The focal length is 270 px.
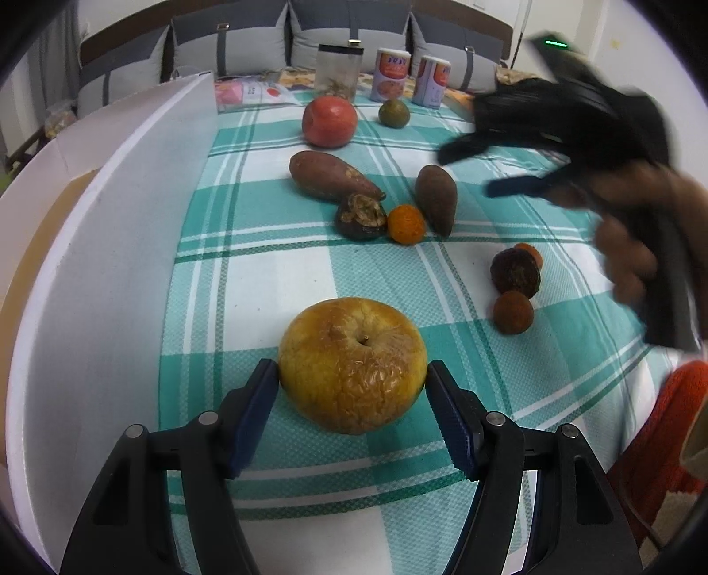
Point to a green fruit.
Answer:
(393, 113)

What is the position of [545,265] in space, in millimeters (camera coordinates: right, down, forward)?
(198, -28, 226)

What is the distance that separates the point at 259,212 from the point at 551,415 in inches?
11.12

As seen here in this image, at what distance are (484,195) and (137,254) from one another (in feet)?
1.101

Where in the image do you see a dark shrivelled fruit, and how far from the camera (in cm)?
[361, 216], 19.9 cm

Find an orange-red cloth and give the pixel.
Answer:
[664, 425]

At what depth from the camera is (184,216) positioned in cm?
20.8

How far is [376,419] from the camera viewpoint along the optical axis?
0.099 m

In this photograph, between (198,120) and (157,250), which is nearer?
(157,250)

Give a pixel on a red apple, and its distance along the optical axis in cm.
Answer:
(330, 122), 26.1 cm

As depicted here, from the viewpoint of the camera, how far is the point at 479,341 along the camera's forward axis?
17.0cm

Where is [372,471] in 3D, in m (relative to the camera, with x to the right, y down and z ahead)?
(0.011, 0.093, 0.120)

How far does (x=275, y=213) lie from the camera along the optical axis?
0.728 feet

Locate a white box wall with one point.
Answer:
(111, 266)

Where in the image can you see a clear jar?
[340,71]

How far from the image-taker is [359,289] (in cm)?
18.6

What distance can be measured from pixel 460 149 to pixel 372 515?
234mm

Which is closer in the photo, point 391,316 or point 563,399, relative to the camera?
point 391,316

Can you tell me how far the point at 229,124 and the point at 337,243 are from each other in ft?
1.049

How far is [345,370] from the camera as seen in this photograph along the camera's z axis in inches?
3.83

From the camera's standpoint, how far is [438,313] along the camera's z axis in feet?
0.590

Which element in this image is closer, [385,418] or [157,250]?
[385,418]

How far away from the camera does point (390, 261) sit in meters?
0.203
